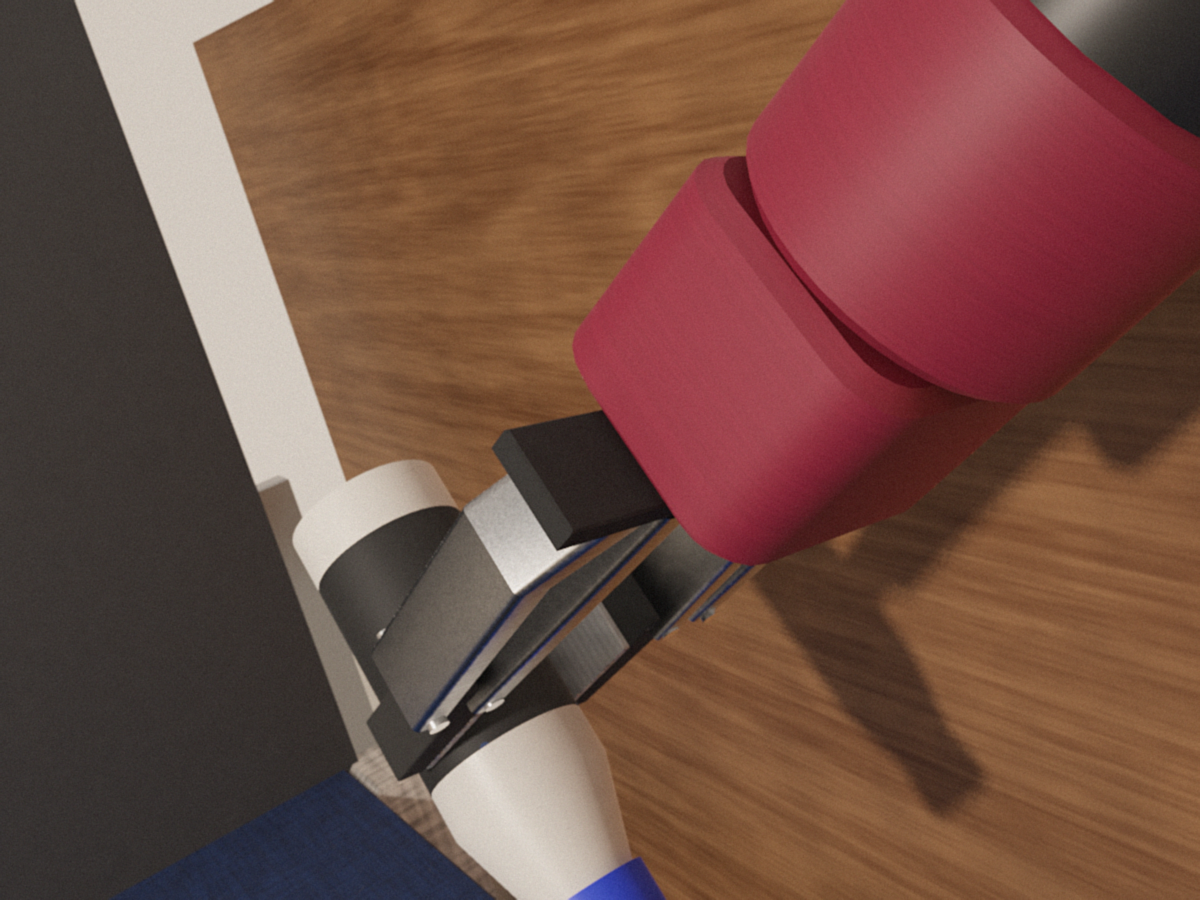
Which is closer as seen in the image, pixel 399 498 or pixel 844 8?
pixel 844 8

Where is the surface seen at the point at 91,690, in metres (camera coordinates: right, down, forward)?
(-0.315, 0.149, 0.802)

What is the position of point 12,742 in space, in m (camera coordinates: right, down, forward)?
(-0.354, 0.176, 0.781)

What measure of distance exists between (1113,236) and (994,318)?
0.064ft

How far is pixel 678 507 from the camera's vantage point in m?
0.22

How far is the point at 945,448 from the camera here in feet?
0.75

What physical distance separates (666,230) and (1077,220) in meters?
0.07

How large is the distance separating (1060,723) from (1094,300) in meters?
0.25

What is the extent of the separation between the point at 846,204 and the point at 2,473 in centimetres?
69.2

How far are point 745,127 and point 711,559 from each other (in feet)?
0.58

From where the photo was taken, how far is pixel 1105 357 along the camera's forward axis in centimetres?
33.4

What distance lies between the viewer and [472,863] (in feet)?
2.98

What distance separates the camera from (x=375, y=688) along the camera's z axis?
0.32m

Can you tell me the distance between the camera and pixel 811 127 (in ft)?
0.63

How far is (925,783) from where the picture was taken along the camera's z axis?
472 millimetres

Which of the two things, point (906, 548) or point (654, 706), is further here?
point (654, 706)

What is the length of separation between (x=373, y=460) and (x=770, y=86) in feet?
1.62

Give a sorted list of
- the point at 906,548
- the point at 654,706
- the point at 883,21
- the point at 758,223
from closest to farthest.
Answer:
the point at 883,21 → the point at 758,223 → the point at 906,548 → the point at 654,706

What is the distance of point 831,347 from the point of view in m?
0.20

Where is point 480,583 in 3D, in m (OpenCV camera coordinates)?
(-0.022, 0.024, 0.234)

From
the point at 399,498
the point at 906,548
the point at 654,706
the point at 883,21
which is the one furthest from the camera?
the point at 654,706

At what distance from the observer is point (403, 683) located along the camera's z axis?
0.26m

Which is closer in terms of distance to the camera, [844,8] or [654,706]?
[844,8]
